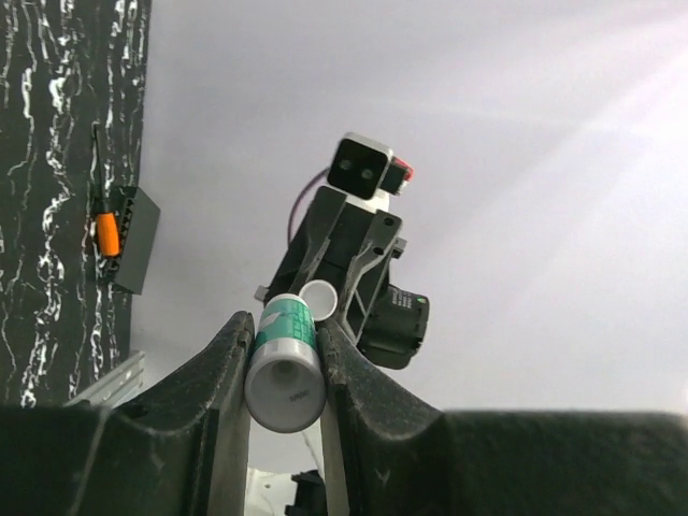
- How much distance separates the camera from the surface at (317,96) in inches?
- 30.7in
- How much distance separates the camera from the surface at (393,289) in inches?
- 16.7in
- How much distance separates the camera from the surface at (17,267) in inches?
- 19.0in
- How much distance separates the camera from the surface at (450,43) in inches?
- 29.7in
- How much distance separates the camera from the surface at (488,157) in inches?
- 30.1in
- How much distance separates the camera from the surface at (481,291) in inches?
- 30.9in
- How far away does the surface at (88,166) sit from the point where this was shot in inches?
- 23.7in
